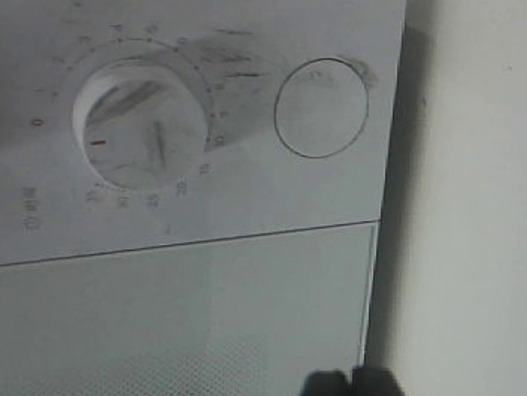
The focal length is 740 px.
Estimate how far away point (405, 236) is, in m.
0.309
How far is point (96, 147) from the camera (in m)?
0.215
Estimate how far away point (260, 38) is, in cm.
24.0
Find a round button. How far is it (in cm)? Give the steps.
Pixel: (323, 99)
Endpoints: (321, 60), (321, 157)
Size in the image = 157 − 60 = 97 px
Real size ≈ 3.4 cm
Depth = focal length × real size ÷ size in the image = 740 × 3.4 ÷ 97 = 25.9 cm
